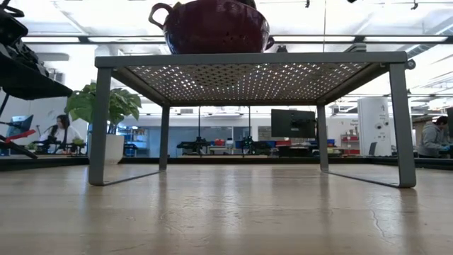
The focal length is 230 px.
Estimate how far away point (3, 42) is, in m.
0.339
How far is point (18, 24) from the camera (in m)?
0.338
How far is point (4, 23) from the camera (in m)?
0.320
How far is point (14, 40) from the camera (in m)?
0.351
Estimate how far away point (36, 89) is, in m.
0.310
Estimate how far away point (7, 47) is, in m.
0.349
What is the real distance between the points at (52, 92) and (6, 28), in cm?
10.0
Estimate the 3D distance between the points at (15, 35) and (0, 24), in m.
0.033
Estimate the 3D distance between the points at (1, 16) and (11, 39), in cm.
4.4
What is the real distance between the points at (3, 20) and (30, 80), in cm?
9.5
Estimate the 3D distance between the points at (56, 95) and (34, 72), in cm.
5.2
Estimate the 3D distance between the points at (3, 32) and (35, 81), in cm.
10.0
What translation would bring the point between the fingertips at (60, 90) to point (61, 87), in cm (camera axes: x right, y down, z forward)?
-1.8, -0.9, 2.6
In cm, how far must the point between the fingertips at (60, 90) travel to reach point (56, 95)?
3.5
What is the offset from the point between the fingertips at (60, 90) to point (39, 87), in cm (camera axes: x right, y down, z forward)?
-0.1, 0.2, -3.7
